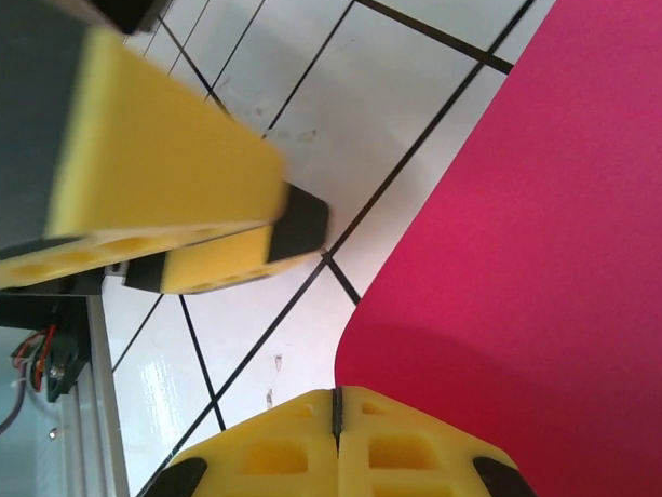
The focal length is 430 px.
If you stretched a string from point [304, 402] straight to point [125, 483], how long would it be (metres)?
Approximately 0.243 m.

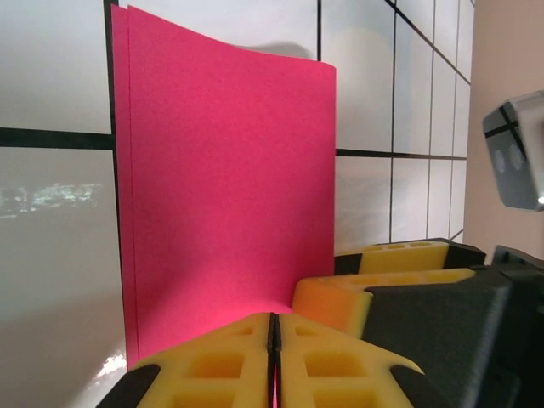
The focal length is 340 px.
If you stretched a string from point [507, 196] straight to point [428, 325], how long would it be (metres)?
Approximately 0.084 m.

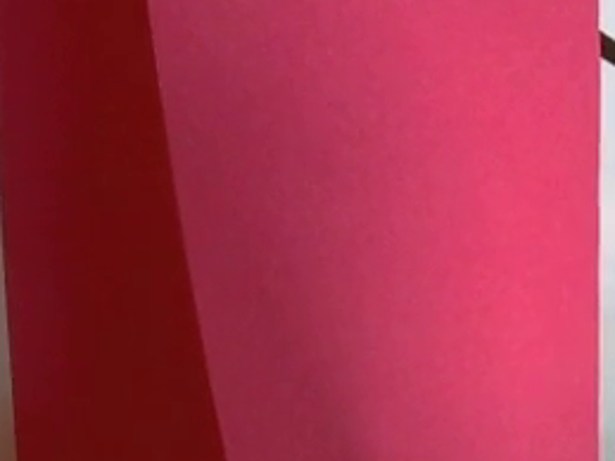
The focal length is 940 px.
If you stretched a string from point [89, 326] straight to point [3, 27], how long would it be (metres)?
Approximately 0.026 m.

